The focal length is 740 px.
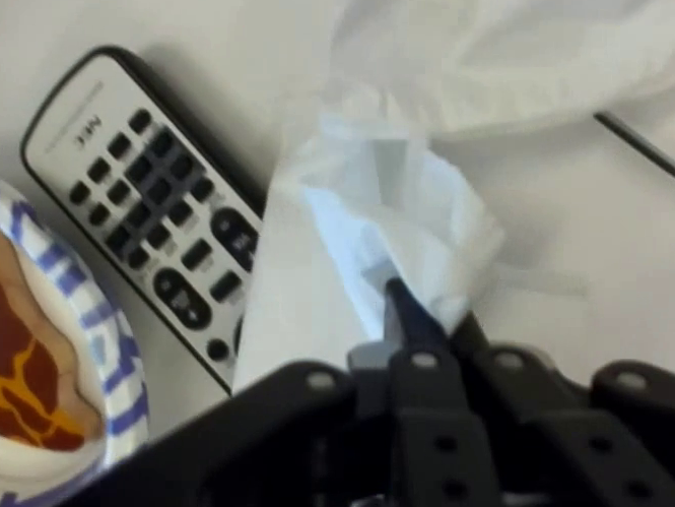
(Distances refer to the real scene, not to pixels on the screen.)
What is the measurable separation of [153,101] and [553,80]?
0.347 ft

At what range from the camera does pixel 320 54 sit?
0.700 ft

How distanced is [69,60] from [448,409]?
180 mm

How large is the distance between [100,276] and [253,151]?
68 millimetres

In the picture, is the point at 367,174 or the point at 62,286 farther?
the point at 62,286

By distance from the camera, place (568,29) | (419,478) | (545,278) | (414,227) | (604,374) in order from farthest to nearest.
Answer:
1. (545,278)
2. (568,29)
3. (414,227)
4. (604,374)
5. (419,478)

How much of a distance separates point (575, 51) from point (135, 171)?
12.1cm

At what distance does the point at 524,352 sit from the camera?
134 mm

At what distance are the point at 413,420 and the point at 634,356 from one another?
133 mm

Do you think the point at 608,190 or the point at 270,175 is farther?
the point at 270,175

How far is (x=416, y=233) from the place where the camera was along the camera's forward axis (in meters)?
0.160

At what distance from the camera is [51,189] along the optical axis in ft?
0.717

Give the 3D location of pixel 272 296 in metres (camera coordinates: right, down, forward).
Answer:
(-0.017, 0.011, 0.197)

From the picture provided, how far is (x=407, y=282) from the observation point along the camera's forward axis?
15.9cm

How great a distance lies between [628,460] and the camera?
0.322ft

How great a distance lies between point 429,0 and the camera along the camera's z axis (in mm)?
193

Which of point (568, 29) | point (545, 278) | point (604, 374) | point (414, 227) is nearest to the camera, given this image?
point (604, 374)

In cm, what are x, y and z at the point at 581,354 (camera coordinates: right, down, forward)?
(6.9, 2.9, 21.9)

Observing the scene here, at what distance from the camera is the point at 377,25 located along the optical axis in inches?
7.64

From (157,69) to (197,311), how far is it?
0.076m

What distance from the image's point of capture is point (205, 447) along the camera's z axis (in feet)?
0.337

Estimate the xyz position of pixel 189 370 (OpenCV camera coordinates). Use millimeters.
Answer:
(-50, 39, 247)

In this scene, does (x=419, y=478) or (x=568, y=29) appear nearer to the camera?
(x=419, y=478)
